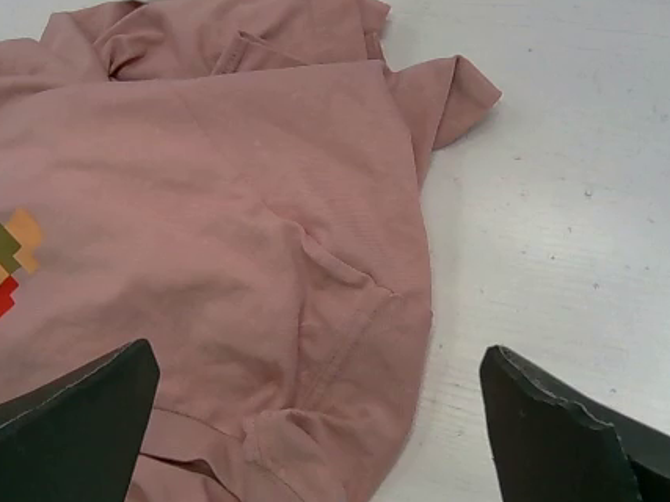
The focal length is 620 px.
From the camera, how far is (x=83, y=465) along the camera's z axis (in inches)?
4.35

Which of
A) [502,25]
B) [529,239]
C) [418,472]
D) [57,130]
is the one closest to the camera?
[418,472]

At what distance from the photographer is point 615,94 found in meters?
0.324

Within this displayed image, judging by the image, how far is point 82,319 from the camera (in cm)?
28.6

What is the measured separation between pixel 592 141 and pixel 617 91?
3.3 centimetres

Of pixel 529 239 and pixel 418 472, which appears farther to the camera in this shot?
pixel 529 239

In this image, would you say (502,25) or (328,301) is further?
(502,25)

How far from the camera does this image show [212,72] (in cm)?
33.9

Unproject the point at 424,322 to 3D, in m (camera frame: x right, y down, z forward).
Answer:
(0.041, 0.033, 0.278)

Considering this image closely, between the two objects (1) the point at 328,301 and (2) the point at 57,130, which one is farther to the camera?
(2) the point at 57,130

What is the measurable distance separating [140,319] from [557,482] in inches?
9.03

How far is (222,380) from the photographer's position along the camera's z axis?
11.34 inches

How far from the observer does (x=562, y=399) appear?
107 millimetres

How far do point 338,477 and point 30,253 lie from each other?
0.185 meters

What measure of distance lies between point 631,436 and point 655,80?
0.287 m

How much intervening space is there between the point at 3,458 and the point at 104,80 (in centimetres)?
30.4

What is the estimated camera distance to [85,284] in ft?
0.967

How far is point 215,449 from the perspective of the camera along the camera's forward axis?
10.81 inches

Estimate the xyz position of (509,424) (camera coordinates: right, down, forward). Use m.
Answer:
(0.037, 0.037, 0.129)

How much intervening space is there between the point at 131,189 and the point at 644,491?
0.934 feet

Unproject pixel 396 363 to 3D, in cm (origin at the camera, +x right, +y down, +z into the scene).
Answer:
(2.8, 5.1, 27.6)

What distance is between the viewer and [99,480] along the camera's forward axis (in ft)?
0.385

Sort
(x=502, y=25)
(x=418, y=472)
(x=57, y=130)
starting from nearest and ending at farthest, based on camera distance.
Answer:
(x=418, y=472)
(x=57, y=130)
(x=502, y=25)
